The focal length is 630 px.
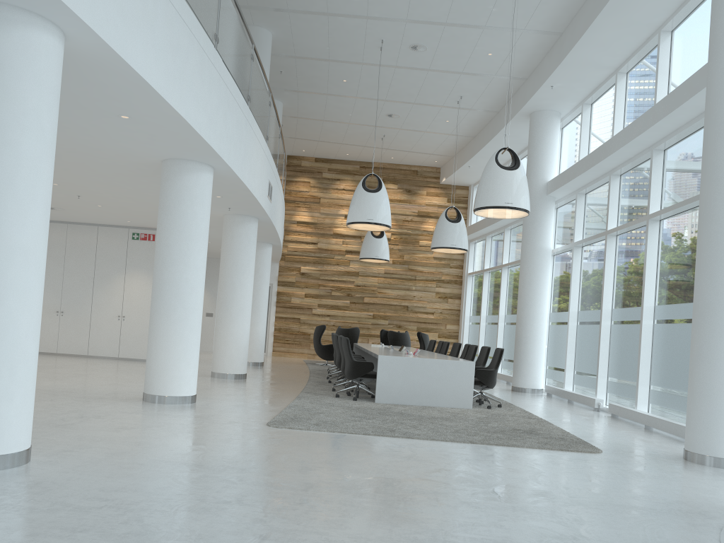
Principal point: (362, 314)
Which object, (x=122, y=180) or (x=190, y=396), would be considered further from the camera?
(x=122, y=180)

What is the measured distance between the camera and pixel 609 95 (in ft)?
39.5

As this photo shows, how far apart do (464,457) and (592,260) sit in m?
7.71

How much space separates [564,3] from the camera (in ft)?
33.9

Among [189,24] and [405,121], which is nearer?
[189,24]

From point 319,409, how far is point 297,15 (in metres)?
7.36

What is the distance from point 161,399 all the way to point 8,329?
3.78m

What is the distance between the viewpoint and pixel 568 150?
45.8 ft

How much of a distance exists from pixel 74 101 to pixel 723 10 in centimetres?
661

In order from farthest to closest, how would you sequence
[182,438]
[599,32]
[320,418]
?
[599,32]
[320,418]
[182,438]

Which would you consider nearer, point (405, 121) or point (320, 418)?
point (320, 418)

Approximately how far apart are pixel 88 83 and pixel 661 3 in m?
8.06

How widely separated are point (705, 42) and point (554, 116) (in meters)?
5.03

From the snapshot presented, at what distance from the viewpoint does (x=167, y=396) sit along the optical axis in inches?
310

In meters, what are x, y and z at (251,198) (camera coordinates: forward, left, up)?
(10.16, 1.79, 1.89)

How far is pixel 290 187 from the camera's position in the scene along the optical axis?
20831 millimetres

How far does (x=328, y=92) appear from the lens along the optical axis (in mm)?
14985

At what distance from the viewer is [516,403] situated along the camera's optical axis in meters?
11.1

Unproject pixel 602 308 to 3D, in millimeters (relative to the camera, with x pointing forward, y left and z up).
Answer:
(11224, -4309, 113)

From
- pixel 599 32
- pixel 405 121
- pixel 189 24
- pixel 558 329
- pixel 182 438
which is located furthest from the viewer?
pixel 405 121

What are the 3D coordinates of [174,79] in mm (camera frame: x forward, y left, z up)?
(5985, 1785, 2247)

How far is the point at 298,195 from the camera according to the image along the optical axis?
20862mm

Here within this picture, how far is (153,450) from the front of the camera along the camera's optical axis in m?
5.17
